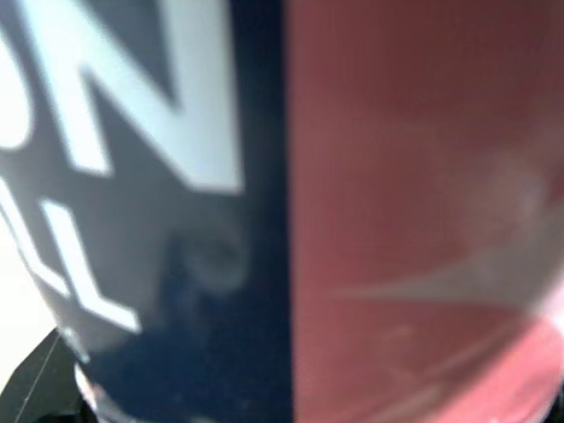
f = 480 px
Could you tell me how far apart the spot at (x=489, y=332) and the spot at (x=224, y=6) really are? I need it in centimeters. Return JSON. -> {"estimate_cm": 4.4}
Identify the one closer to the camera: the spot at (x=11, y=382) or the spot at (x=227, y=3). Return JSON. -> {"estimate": "spot at (x=227, y=3)"}
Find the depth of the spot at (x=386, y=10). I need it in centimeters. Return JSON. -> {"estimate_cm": 3.7}
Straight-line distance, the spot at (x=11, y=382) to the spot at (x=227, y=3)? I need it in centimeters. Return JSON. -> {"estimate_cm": 5.9}
